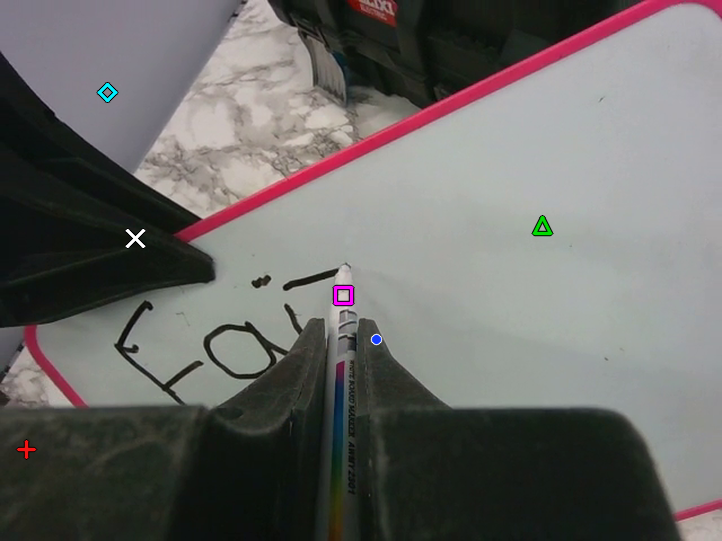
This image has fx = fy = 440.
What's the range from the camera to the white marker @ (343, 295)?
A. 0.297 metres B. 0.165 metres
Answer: B
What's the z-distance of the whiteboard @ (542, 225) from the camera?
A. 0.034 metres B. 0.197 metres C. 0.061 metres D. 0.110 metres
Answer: B
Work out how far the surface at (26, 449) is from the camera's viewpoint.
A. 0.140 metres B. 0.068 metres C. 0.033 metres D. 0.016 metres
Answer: C
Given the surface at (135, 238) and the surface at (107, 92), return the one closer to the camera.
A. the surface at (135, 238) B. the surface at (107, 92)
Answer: A
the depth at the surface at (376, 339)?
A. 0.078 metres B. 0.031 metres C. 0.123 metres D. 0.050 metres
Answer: C
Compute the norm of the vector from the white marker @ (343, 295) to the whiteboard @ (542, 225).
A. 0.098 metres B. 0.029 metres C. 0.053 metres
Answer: A
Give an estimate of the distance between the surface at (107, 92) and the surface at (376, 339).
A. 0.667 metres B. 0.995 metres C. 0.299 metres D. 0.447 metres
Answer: A
